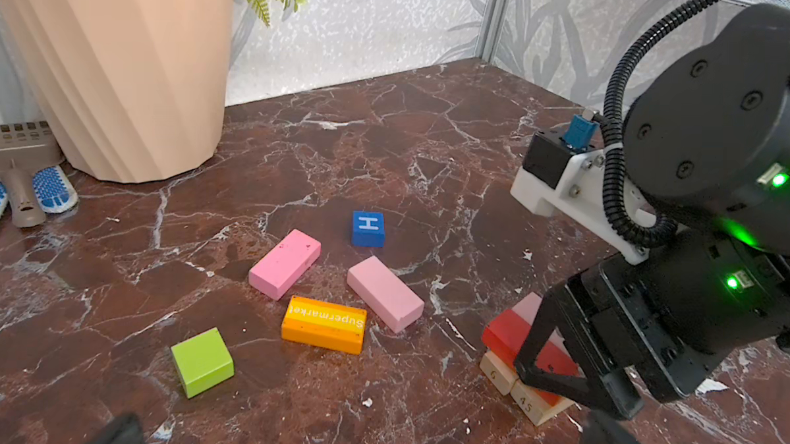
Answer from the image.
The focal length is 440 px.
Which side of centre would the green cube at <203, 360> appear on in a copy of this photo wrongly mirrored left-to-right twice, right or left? left
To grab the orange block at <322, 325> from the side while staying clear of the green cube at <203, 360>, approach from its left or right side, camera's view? right
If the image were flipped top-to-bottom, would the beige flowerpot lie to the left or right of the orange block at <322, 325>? left
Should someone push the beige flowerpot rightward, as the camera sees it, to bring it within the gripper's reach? yes
